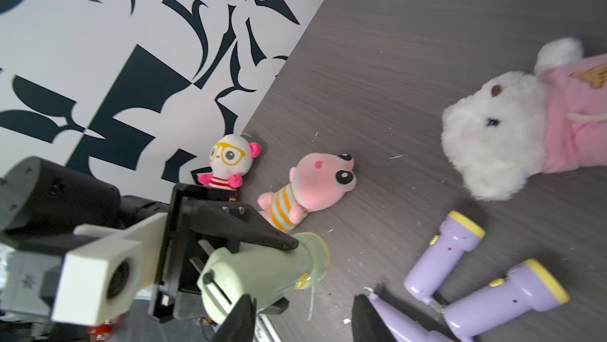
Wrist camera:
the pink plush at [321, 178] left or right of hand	Right.
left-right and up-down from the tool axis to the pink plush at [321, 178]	Right 2.0 cm, down 10.3 cm.
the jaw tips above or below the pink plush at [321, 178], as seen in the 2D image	Below.
